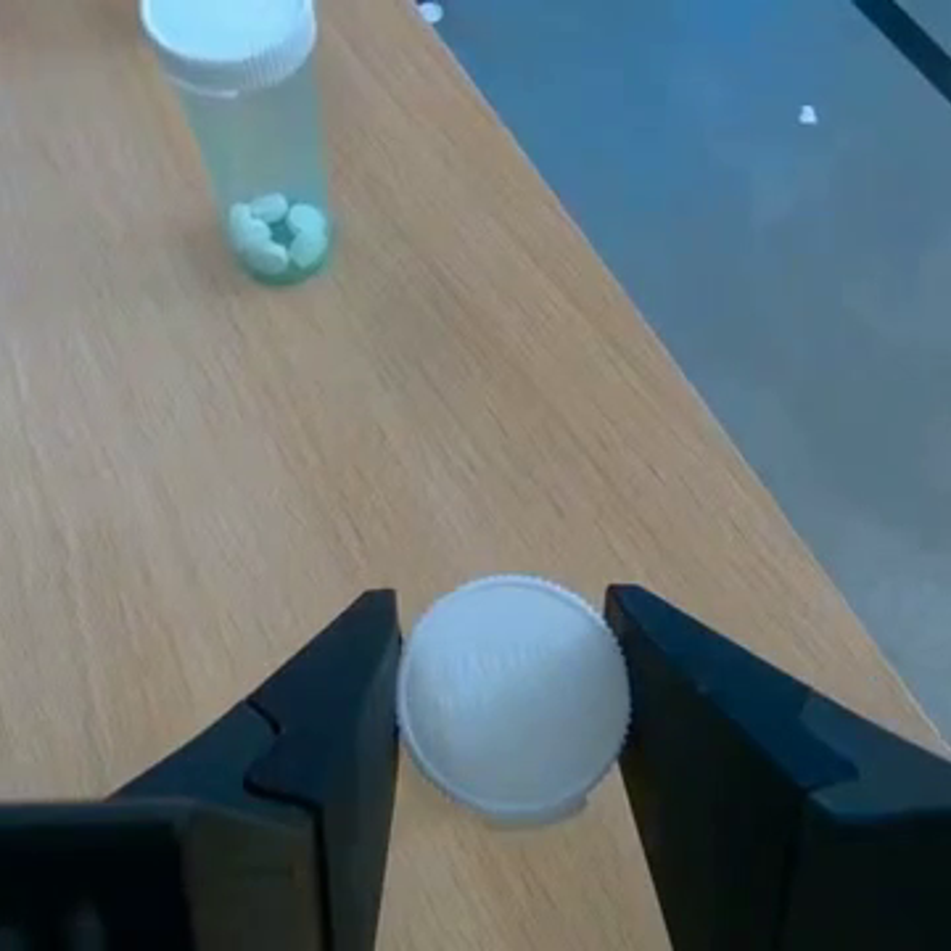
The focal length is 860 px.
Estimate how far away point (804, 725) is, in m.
0.070
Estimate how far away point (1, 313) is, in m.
0.174
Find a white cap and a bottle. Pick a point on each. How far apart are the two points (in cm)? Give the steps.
White cap: at (513, 677), depth ≈ 9.6 cm
Bottle: at (233, 43), depth ≈ 12.6 cm
Difference in the image plane ≈ 9.4 cm
Depth difference = 12.6 − 9.6 = 3.0 cm
Distance = √(difference in the image plane² + depth difference²) = √(9.4² + 3.0²) = 9.9 cm
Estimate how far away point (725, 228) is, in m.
1.390
